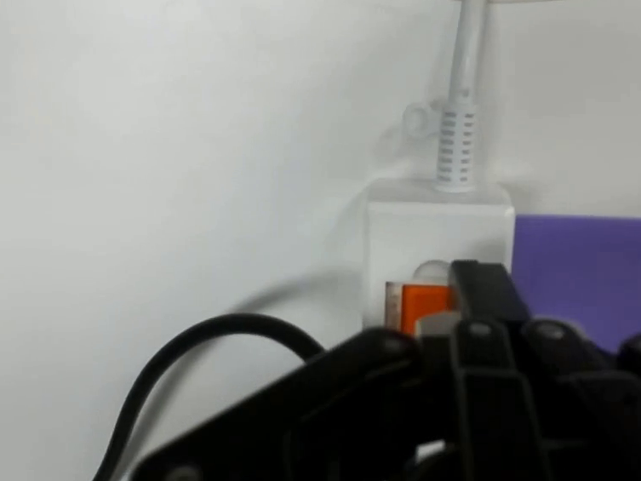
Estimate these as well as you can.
depth of the white lead seen at (471, 27)
Options: 21 centimeters | 39 centimeters | 75 centimeters
Answer: 21 centimeters
Compute the norm of the vector from the point at (561, 191) to the white lead seen at (471, 27).
Options: 7 centimeters | 14 centimeters
Answer: 7 centimeters
How far is the point at (561, 191) from where the picture was taken?
Options: 61 centimeters | 37 centimeters | 22 centimeters | 102 centimeters
Answer: 22 centimeters
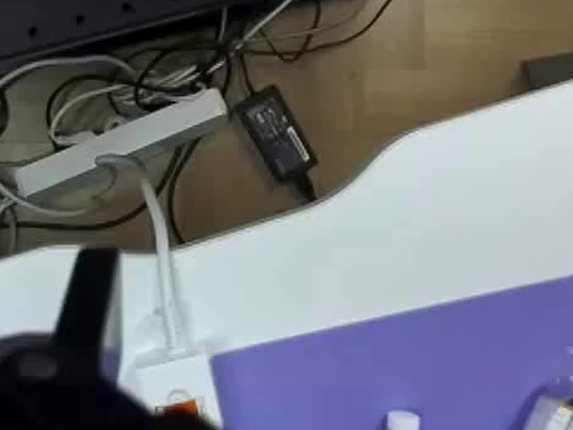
depth of the point at (232, 26)
Options: 130 centimeters | 71 centimeters
Answer: 130 centimeters
Compute the norm of the vector from the point at (232, 26) to the point at (364, 111).
Options: 51 centimeters | 24 centimeters
Answer: 24 centimeters
How far is the point at (69, 111) from where the picture was taken?
Options: 127 centimeters | 69 centimeters | 235 centimeters
Answer: 127 centimeters
